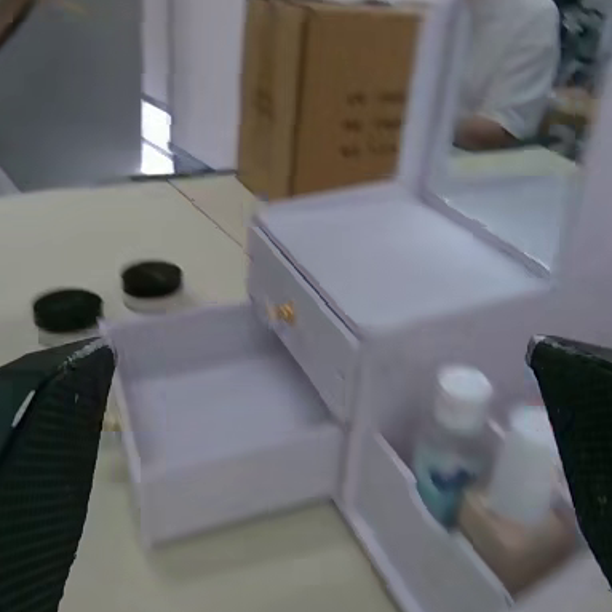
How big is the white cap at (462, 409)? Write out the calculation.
Real size ≈ 2.8 cm
Endpoints: (461, 433), (466, 366)
Apparent size = sqrt((466 - 461)^2 + (433 - 366)^2) = 67 px
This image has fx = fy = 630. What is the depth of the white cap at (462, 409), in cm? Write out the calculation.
Depth = focal length * real size / apparent size = 630 * 2.8 / 67 = 26.3 cm
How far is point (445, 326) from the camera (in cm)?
29.5
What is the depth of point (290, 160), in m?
0.691
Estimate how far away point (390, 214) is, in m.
0.406
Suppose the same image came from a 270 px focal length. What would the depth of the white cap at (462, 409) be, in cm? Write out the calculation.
Depth = focal length * real size / apparent size = 270 * 2.8 / 67 = 11.3 cm
